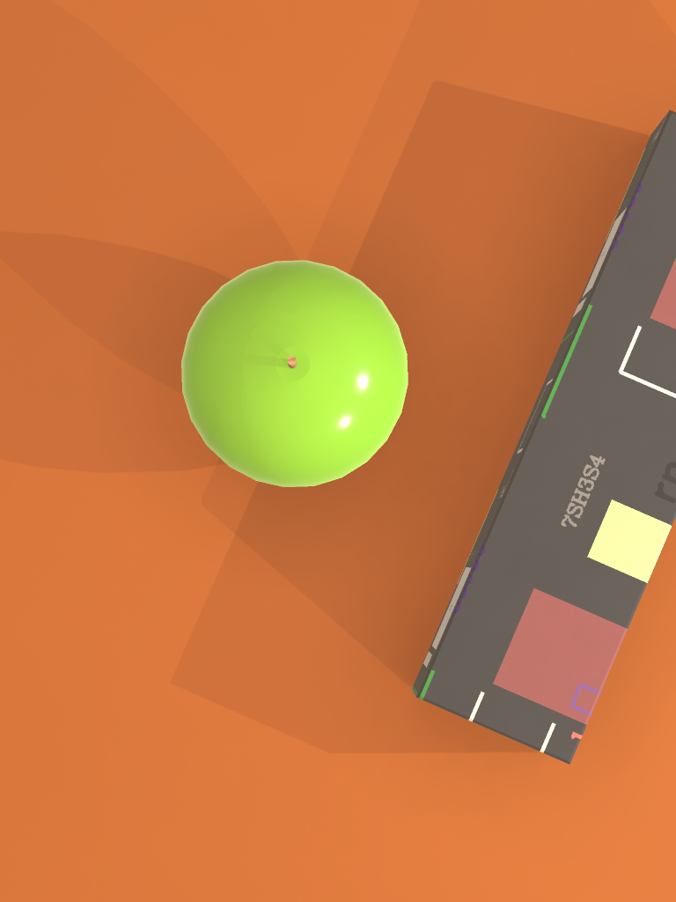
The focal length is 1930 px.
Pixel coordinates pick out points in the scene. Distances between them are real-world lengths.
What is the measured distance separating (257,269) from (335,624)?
11.6 cm

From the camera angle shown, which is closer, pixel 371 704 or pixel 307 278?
pixel 307 278

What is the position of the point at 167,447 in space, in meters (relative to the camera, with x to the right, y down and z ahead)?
(-0.053, -0.001, 0.607)

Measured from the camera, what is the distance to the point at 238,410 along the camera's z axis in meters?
0.55

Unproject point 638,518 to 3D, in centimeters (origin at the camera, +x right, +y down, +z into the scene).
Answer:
(8.9, 2.0, 57.0)

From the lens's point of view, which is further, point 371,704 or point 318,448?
point 371,704

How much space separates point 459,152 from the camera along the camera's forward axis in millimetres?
612

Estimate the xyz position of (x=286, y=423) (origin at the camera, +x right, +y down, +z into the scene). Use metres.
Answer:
(-0.015, -0.008, 0.548)

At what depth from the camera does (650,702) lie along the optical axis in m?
0.60

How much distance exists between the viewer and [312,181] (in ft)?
2.01

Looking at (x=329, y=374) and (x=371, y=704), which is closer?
(x=329, y=374)

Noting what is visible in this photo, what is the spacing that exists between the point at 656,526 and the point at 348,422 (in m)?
0.10

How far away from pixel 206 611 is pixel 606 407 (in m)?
0.14

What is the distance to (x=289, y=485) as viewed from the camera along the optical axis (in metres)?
0.57

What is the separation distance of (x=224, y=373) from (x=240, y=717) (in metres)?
0.12

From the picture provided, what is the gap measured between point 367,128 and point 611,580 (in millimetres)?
163

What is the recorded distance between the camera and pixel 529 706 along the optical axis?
1.861 ft

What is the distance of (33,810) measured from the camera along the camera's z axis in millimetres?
602

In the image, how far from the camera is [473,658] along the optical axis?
0.57m

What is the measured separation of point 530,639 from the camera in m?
0.57

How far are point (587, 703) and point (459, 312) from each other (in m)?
0.13
